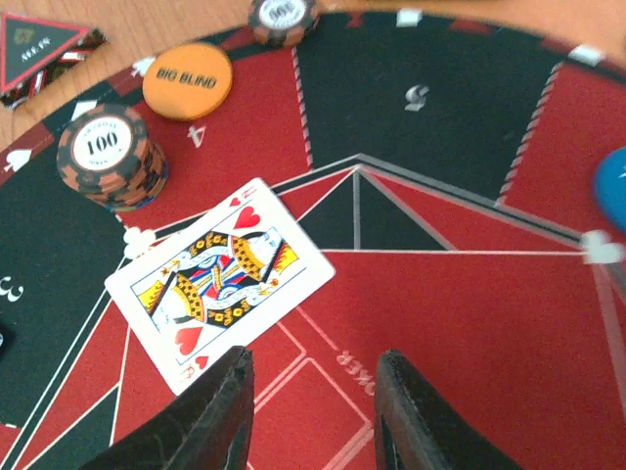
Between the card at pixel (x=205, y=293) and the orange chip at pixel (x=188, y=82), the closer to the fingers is the card.
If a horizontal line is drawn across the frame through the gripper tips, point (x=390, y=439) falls below it.
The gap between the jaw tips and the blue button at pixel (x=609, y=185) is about 16.2 cm.
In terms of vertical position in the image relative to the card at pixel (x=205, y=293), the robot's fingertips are further down.
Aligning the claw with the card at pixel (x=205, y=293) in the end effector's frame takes 5.0 cm to the left and 2.9 cm down.
